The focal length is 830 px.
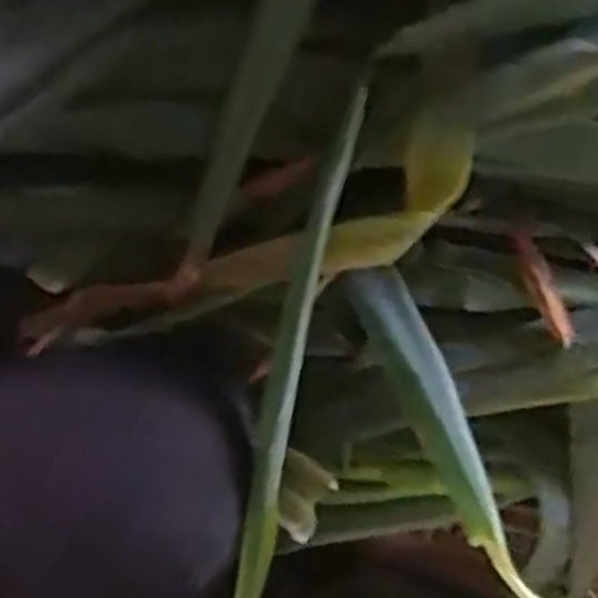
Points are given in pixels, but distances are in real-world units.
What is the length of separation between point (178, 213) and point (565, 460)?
11.43 inches

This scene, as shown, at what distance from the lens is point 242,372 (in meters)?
0.459

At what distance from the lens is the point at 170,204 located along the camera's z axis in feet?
1.484

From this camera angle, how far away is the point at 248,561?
1.473ft

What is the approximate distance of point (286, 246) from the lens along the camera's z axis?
1.427ft

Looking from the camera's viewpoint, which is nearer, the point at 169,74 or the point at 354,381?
the point at 169,74

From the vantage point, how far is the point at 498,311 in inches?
18.75

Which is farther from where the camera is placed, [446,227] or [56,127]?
[446,227]

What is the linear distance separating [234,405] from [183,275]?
0.077 metres

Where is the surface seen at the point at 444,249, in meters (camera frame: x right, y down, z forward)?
(0.083, -0.027, 0.480)

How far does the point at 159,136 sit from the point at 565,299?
9.64 inches

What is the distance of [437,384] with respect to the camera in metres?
0.453

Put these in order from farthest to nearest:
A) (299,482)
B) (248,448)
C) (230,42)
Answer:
1. (299,482)
2. (248,448)
3. (230,42)

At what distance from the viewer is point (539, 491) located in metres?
0.547

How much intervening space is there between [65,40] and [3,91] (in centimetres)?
4.4

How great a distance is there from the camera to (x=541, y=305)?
475mm

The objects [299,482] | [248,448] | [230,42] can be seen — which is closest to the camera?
[230,42]

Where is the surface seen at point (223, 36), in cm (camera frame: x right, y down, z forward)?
(-3.5, -12.1, 40.0)

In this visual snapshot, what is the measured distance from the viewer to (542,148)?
44.6 cm

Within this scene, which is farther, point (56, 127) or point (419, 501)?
point (419, 501)

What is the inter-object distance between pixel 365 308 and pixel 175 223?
0.114 meters

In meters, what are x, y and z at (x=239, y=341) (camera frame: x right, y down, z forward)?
(-0.033, 0.025, 0.466)

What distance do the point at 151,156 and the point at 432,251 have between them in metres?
0.164
